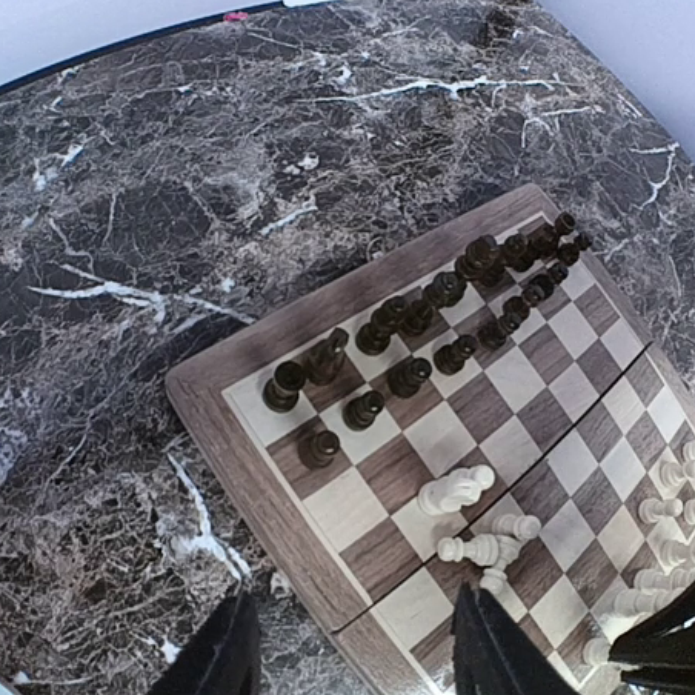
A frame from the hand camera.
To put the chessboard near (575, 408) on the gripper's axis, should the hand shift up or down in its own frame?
down
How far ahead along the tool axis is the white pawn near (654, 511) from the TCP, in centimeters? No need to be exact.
14 centimeters
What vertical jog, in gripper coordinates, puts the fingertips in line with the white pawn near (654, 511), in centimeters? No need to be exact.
down: 12 centimeters
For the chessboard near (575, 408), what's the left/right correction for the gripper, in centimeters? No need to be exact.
right: 13 centimeters
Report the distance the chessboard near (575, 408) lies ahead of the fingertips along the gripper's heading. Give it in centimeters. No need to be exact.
19 centimeters
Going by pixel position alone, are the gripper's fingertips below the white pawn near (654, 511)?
yes
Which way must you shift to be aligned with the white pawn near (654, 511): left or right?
right
